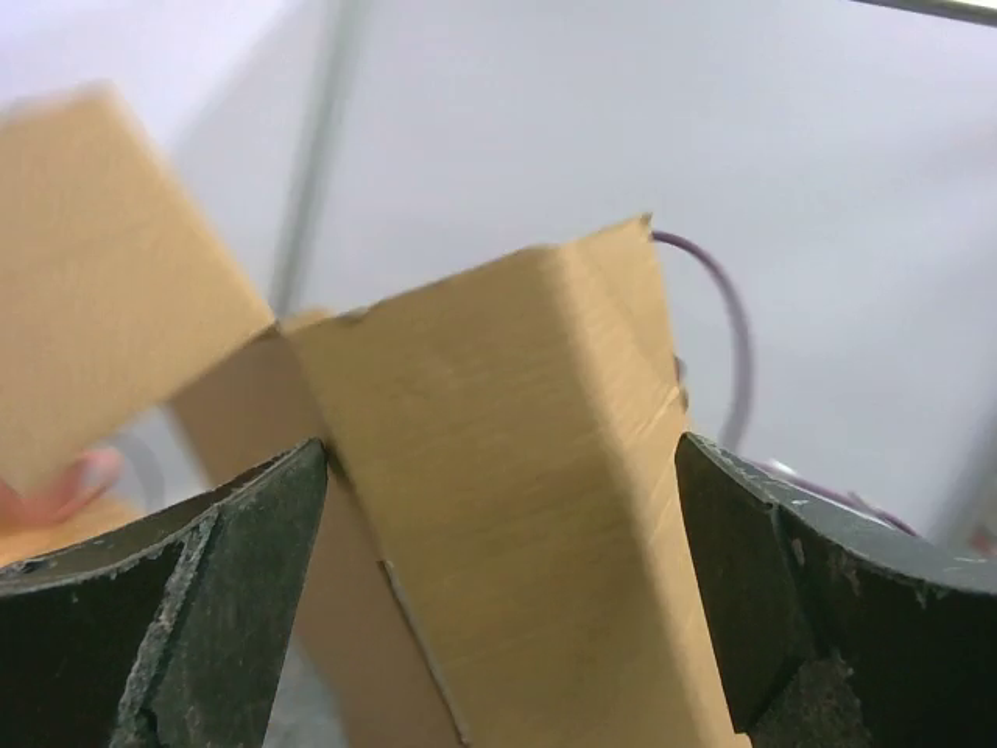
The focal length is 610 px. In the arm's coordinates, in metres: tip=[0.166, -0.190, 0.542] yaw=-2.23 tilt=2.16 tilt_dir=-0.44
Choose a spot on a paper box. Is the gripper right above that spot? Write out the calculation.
Paper box: pixel (500, 401)
Going straight down, the gripper lands at: (476, 527)
Error right in the image ≈ -0.004 m
Error up in the image ≈ 0.001 m
Image right, in the arm's axes = (cos(yaw), sin(yaw)) = (cos(-2.23), sin(-2.23)) = (-0.612, -0.790)
Image up, in the arm's axes = (-sin(yaw), cos(yaw)) = (0.790, -0.612)
Move = error right × image right + error up × image up = -0.004 × (-0.612, -0.790) + 0.001 × (0.790, -0.612) = (0.003, 0.003) m
New position = tip + move = (0.166, -0.190) + (0.003, 0.003) = (0.169, -0.187) m
Distance to move = √(0.003² + 0.003²) = 0.004 m
Lined up (within 0.02 m)? 0.004 < 0.02, so yes
